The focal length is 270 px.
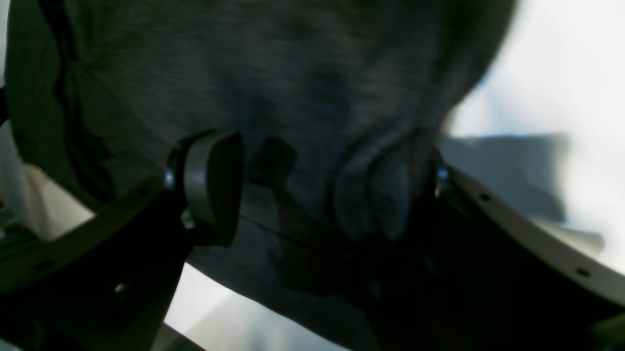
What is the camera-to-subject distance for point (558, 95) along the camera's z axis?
78 mm

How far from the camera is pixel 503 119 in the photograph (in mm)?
86

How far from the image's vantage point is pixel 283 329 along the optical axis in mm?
171

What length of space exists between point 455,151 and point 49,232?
540mm

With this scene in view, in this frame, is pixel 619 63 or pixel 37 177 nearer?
pixel 619 63

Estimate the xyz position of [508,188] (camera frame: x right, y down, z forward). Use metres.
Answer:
(0.067, 0.004, 0.091)

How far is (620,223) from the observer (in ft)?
0.26

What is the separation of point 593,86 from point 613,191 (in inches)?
1.25

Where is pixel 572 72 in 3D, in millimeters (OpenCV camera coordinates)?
(74, -29, 75)

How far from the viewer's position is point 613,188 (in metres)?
0.08

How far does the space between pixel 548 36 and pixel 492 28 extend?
0.01 metres

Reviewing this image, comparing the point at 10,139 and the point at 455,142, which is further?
the point at 10,139

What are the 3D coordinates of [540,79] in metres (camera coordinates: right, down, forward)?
(0.068, -0.029, 0.079)

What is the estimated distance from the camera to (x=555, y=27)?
0.07 metres

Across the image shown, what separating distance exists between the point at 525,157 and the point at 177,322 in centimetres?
29.5

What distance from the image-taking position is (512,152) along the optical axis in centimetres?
8.8

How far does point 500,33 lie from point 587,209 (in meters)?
0.06

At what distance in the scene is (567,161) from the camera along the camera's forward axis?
8.1cm

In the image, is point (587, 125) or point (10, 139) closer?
point (587, 125)

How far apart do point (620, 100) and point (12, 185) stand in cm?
67.7

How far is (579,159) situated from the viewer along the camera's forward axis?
7.9cm
